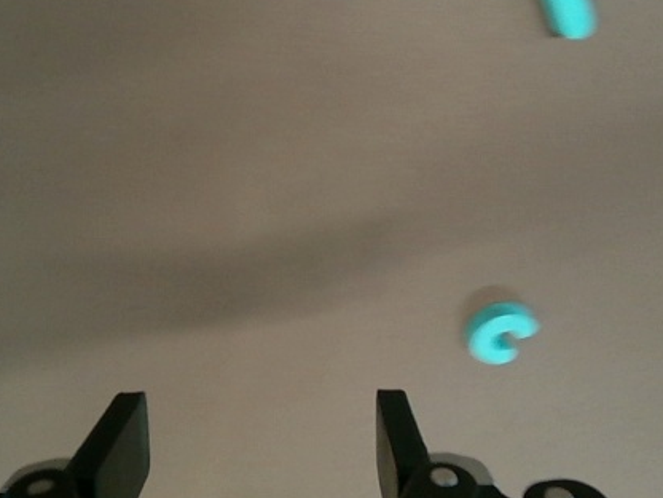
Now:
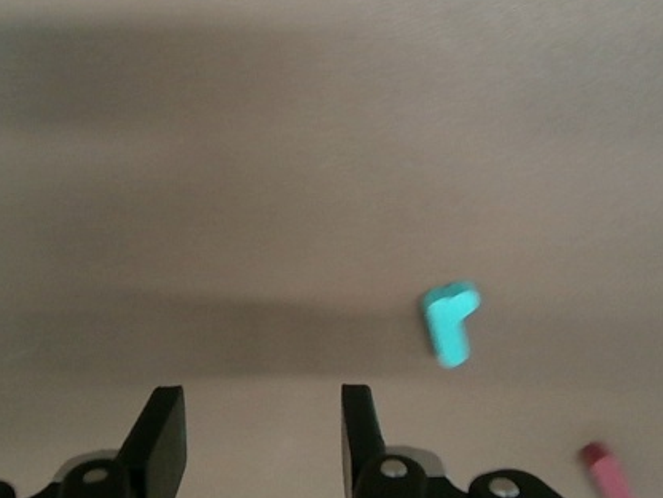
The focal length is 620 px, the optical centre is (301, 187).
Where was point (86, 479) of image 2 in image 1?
on the gripper
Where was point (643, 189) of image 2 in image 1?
out of view
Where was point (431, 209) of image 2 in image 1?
out of view
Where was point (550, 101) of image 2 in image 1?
out of view
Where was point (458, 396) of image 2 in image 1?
[583, 80]
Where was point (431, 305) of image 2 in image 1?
out of view
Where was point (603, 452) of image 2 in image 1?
out of view
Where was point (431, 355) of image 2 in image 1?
[550, 37]
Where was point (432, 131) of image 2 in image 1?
out of view
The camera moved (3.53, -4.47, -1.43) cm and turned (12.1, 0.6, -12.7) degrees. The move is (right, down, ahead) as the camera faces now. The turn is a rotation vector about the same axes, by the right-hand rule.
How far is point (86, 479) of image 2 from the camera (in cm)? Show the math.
In image 1: it moves with the camera, so can't triangulate
Depth by eye ≈ 11.4 cm
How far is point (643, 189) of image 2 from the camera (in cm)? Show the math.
In image 1: out of view, so can't triangulate
Depth by eye ≈ 19.6 cm
